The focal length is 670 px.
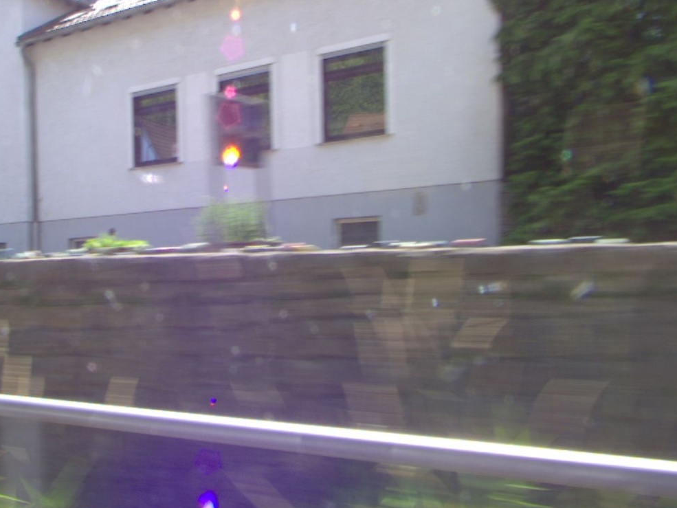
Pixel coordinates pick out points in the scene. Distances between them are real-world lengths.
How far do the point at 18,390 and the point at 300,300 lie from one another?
185cm

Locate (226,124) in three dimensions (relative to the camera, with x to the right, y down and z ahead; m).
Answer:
(-0.84, -0.93, 5.02)

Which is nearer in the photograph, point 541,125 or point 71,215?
point 541,125

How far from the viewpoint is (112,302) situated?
3986mm

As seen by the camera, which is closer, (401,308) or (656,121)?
(401,308)

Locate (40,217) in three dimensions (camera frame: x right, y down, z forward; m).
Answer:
(-8.07, -0.98, 17.34)

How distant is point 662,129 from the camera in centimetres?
1119

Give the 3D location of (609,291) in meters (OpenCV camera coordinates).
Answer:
(1.51, 0.21, 4.20)

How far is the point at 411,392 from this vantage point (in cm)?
404

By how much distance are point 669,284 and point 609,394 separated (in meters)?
0.68

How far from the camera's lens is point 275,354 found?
13.1 feet

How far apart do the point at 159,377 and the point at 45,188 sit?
1517 centimetres

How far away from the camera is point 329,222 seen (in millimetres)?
14266

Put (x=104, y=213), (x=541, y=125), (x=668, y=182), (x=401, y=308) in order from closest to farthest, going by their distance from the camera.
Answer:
(x=401, y=308) < (x=668, y=182) < (x=541, y=125) < (x=104, y=213)

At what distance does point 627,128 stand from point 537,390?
8665 mm

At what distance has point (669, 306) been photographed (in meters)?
4.21

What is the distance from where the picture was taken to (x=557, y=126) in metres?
12.4

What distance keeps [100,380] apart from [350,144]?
35.1 ft

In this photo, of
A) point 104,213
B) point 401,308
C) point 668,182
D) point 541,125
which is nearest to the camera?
point 401,308

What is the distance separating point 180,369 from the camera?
3987 millimetres

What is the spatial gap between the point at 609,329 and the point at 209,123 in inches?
113

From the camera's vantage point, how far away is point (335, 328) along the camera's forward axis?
404 cm

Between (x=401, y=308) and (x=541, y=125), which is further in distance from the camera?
(x=541, y=125)
